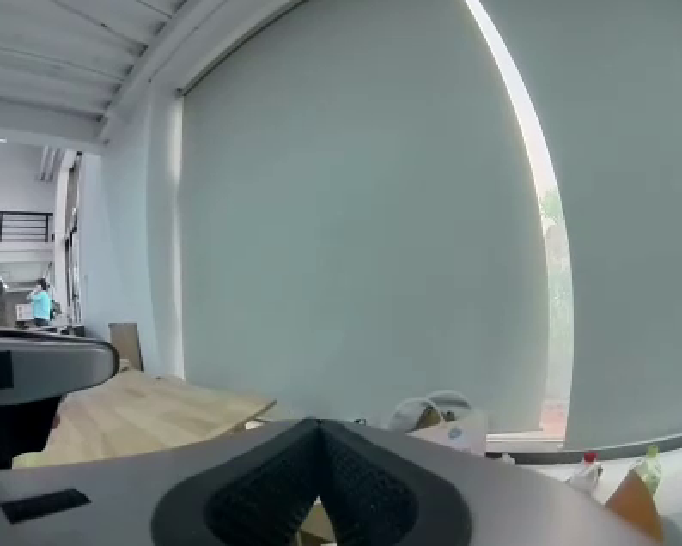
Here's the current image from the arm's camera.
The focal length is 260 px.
Seen from the camera, pixel <194, 158> lies at a depth of 53in.
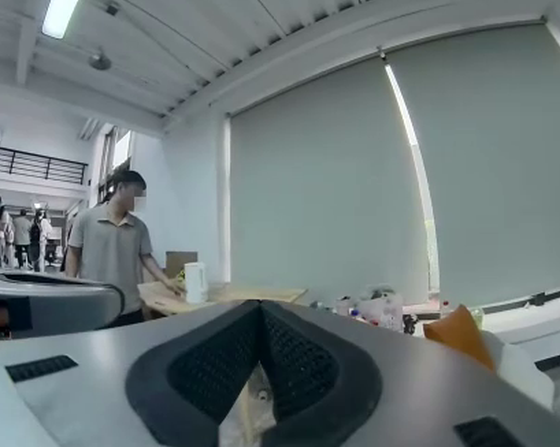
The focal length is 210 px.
Seen from the camera, pixel <436, 103> lies at a depth of 48in.
